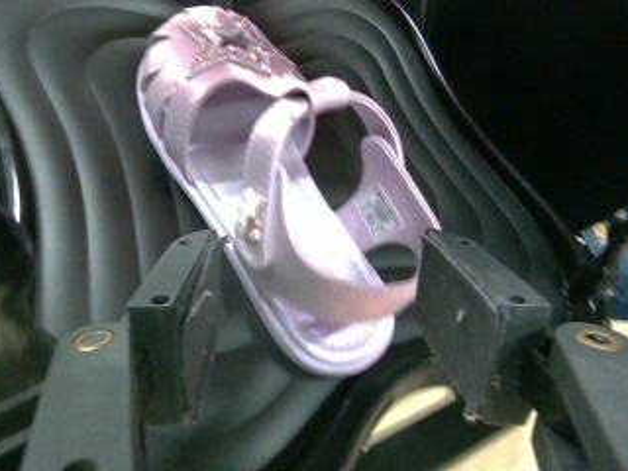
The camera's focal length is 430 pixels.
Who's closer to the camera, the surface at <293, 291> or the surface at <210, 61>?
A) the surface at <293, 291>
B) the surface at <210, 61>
A
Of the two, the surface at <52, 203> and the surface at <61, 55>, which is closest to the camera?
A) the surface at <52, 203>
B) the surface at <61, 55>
A
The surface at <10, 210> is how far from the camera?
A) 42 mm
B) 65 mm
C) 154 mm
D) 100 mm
C
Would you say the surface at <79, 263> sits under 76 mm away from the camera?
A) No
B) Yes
A
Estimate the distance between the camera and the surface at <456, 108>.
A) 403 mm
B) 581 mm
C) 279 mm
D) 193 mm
C
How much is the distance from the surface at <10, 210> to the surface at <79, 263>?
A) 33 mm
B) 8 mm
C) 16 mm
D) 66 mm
A
